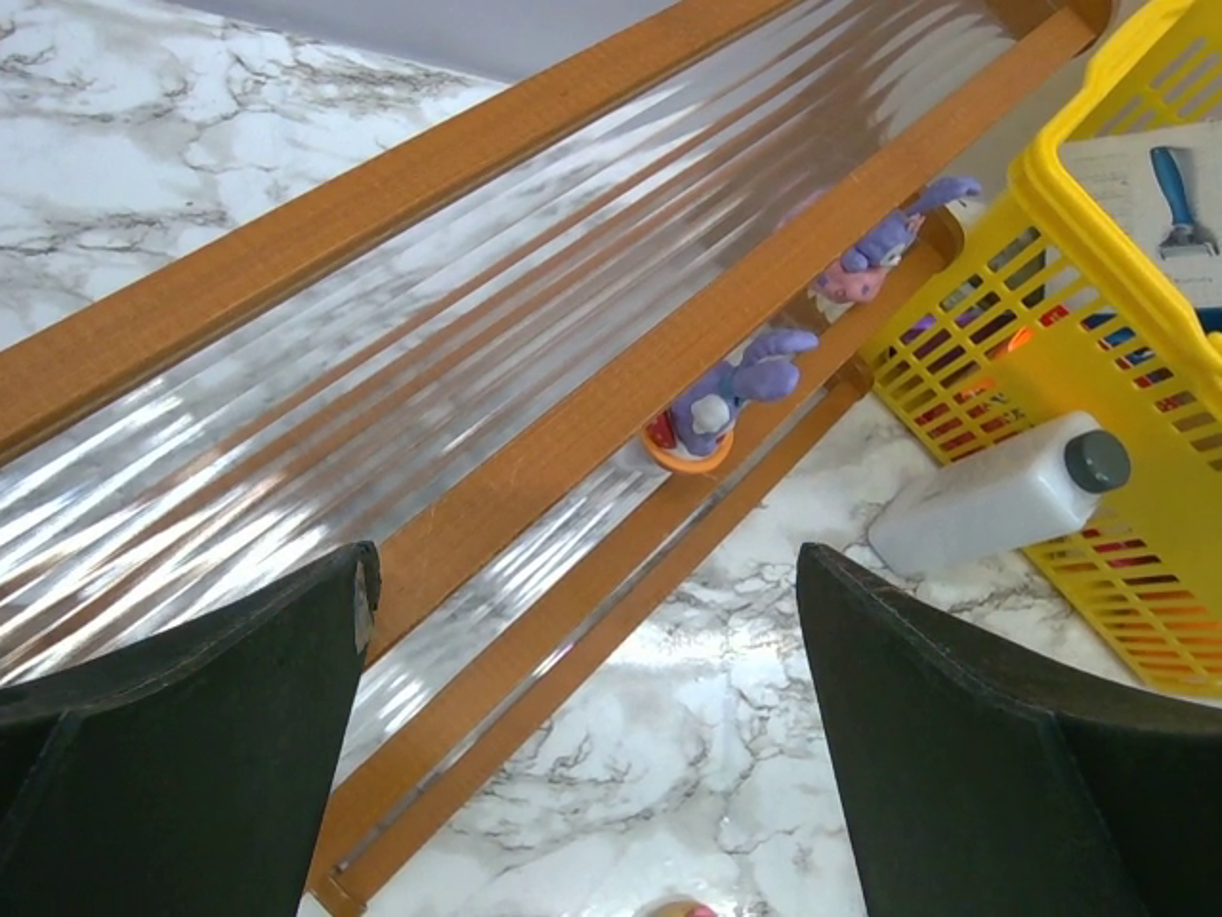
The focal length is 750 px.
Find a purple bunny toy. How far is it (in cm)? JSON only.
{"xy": [707, 409], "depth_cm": 28.7}
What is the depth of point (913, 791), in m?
0.09
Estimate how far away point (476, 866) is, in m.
0.42
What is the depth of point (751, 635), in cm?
51.5
